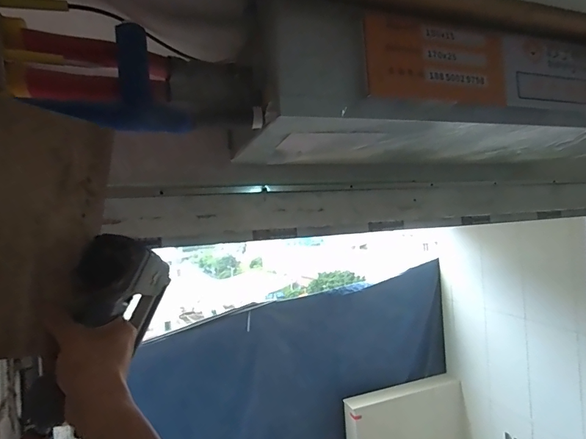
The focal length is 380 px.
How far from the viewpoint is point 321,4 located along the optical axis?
2.039ft

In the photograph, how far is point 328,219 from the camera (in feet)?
3.899

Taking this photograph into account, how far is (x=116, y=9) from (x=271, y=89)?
326 mm

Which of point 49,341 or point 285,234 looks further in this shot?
point 285,234

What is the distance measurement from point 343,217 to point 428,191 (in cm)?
32.6

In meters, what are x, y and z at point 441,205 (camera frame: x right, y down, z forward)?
(0.522, -0.048, 1.317)

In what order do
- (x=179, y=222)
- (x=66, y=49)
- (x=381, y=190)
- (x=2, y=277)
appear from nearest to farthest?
1. (x=2, y=277)
2. (x=66, y=49)
3. (x=179, y=222)
4. (x=381, y=190)

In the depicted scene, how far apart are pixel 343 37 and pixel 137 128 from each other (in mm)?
364

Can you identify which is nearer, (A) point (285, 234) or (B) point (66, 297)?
(B) point (66, 297)

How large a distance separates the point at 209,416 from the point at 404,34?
197.5 cm

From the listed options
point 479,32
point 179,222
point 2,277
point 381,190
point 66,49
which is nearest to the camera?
point 2,277

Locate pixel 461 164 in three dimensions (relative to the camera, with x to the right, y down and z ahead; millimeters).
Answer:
(556, -182, 1235)

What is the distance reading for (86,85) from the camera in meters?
0.644

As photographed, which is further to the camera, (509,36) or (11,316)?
(509,36)

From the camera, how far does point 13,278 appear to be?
40.5 cm

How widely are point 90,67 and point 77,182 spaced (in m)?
0.293

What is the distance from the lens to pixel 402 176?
120.7 cm

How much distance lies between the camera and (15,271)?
1.334ft

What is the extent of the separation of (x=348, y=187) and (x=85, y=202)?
83.6cm

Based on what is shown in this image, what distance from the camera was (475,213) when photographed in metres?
1.406

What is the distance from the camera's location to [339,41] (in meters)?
0.630

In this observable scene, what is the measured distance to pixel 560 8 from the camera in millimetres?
735

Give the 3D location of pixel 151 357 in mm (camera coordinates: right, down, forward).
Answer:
(-849, 833, 2364)
